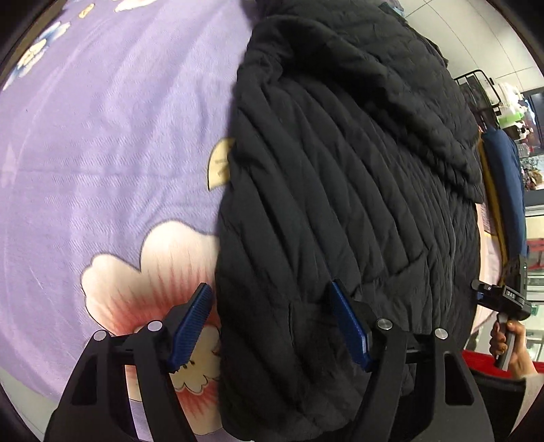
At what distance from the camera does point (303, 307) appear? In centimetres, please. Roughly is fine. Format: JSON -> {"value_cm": 12}
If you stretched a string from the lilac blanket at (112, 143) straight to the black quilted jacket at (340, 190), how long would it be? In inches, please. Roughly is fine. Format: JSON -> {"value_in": 6}
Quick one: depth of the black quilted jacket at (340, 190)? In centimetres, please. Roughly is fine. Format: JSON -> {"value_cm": 13}
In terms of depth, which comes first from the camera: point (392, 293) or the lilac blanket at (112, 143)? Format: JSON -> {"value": "lilac blanket at (112, 143)"}
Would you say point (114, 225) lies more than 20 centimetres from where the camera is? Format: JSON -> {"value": false}
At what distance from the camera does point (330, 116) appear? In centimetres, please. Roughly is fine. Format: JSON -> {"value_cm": 14}
